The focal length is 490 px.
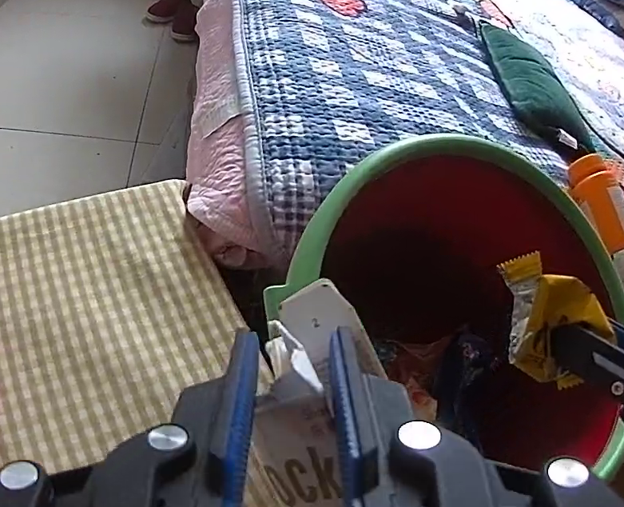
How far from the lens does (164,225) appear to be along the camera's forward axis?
0.373m

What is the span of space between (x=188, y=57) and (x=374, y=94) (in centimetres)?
101.4

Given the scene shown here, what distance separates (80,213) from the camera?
355 mm

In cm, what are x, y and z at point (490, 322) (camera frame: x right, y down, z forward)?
(16.4, 6.5, 42.9)

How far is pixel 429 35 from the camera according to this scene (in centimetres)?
70.2

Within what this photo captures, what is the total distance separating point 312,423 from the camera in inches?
4.47

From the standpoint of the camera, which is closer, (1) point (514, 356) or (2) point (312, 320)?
(2) point (312, 320)

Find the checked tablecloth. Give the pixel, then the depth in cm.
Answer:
(60, 277), 31.6 cm

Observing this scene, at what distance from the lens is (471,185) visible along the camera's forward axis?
1.125 ft

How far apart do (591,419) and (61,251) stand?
1.310 feet

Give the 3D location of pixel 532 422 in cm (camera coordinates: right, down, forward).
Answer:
(17.5, 13.6, 34.8)

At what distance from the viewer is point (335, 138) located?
41.3 centimetres

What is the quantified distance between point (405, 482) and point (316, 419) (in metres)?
0.045

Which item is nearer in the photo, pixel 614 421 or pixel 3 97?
pixel 614 421

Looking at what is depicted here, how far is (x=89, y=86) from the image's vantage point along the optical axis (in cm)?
113.6

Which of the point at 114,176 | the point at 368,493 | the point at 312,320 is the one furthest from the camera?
the point at 114,176

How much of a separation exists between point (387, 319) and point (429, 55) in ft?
1.320

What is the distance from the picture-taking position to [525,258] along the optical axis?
18.5 cm
